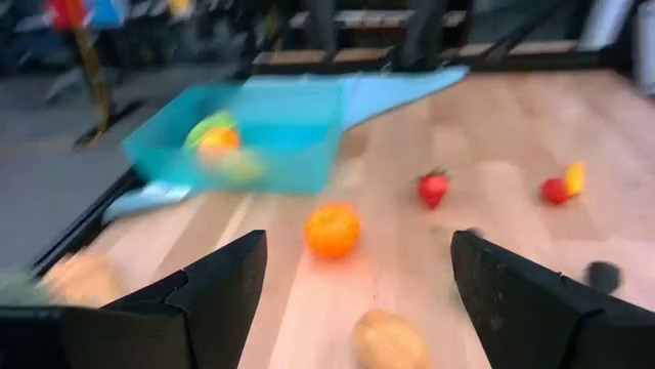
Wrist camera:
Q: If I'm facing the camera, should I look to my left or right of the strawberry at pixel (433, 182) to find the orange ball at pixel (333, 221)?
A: Right
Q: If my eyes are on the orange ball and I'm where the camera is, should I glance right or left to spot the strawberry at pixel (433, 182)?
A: Right
